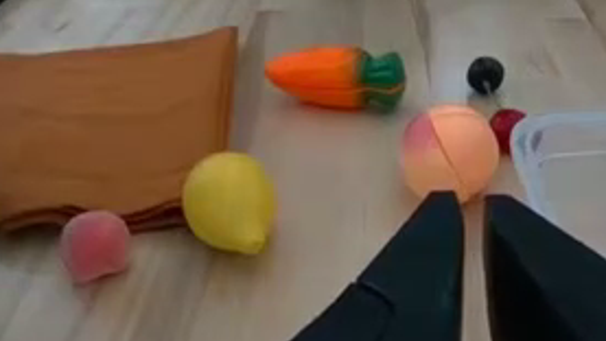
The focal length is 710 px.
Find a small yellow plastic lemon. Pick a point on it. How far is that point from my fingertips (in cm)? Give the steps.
Where the fingertips would meet: at (475, 235), depth ≈ 11.0 cm
Small yellow plastic lemon: at (226, 193), depth ≈ 32.6 cm
Forward = object depth - fingertip depth = 32.6 - 11.0 = 21.6 cm
Right of the fingertips ≈ -9.4 cm
Down from the fingertips ≈ 1.8 cm
Total distance = √(forward² + right² + down²) = √(21.6² + (-9.4)² + 1.8²) = 23.6 cm
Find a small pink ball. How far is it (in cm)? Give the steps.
Pixel: (95, 239)
Edge pixels: (61, 256), (127, 233)
Apparent span = √((127 - 61)² + (256 - 233)²) = 70 px
Physical span ≈ 3.0 cm
Distance = focal length × physical span / apparent span = 710 × 3.0 / 70 = 30.4 cm
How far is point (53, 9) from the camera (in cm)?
64.4
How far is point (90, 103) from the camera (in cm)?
46.2
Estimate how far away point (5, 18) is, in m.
0.627
